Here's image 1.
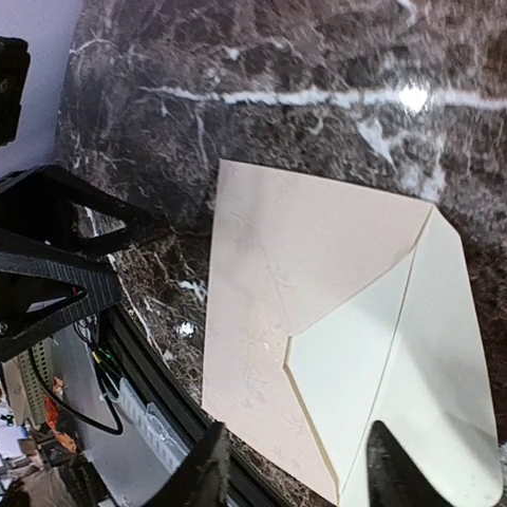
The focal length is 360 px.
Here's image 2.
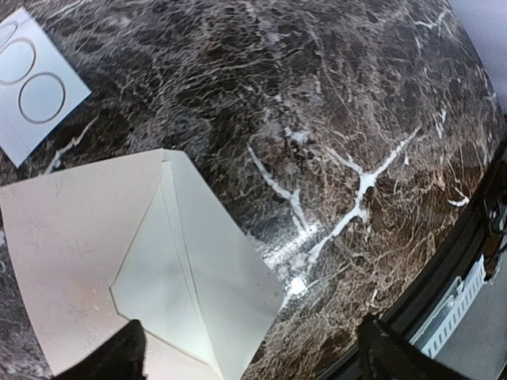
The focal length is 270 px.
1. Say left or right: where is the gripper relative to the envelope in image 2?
right
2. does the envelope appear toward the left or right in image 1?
right
